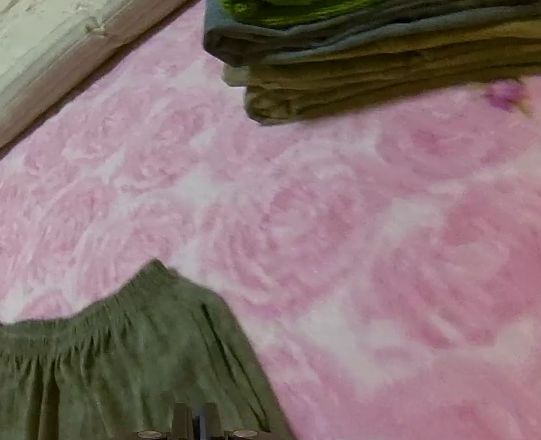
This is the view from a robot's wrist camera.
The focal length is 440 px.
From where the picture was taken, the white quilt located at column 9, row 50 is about 23.8 in away.
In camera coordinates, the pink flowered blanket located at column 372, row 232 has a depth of 10.7 in.
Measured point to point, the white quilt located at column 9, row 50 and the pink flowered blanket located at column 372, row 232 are 25.9 in apart.
